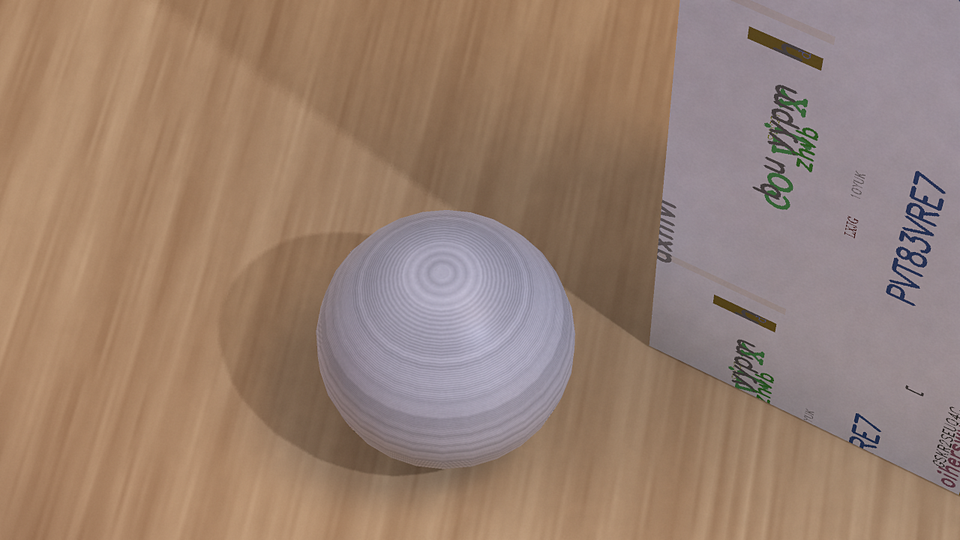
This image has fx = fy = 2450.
<question>Find the distance between pixel (727, 162) and the camera. Answer in millimetres.</question>
<answer>491mm</answer>
<question>Say the depth of pixel (923, 442). Answer in millimetres.</question>
<answer>537mm</answer>
<question>Say the depth of the ball seen at (445, 340). Answer in millimetres.</question>
<answer>510mm</answer>
<question>Say the depth of pixel (857, 409). Answer in millimetres.</question>
<answer>541mm</answer>
<question>What is the depth value of pixel (135, 344) (millimetres)?</question>
<answer>572mm</answer>
